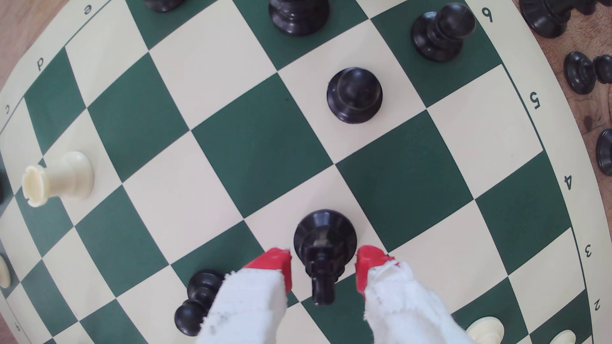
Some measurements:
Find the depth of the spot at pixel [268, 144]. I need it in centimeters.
Around 13.4 centimeters.
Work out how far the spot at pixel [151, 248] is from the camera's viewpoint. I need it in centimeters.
Around 14.1 centimeters.
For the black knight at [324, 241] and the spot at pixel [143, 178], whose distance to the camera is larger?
The spot at pixel [143, 178].
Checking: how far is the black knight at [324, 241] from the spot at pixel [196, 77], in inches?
Around 2.9 inches.
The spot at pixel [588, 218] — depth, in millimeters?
Around 134 millimeters.
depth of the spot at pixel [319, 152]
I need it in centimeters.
Around 13.4 centimeters.
